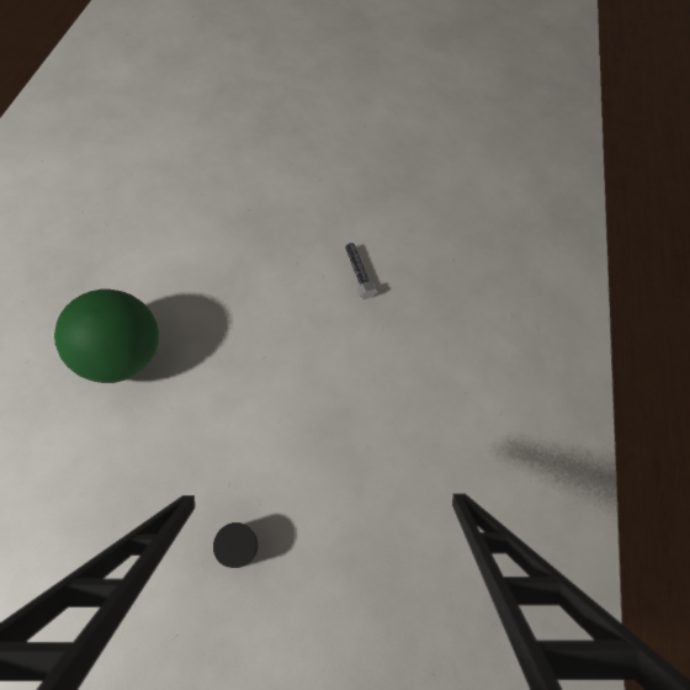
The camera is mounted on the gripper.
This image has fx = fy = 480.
> Using depth, how far is the cap at (235,545) from the point at (393,627)?
3.9 inches
> Can you estimate how far the point at (36,449) is from the ball at (106,335)?
3.5 inches
> Find the distance between the bolt at (360,272) and the camera.
13.9 inches
